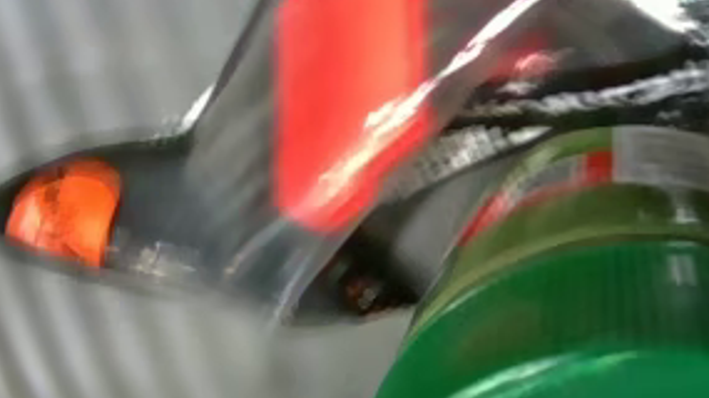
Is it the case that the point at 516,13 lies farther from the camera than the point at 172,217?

no

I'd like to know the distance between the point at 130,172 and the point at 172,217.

approx. 0.012 m

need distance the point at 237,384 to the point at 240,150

approx. 0.061 m

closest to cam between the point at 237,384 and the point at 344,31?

the point at 344,31

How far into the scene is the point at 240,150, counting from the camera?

approx. 0.145 m

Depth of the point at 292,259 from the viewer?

approx. 0.146 m

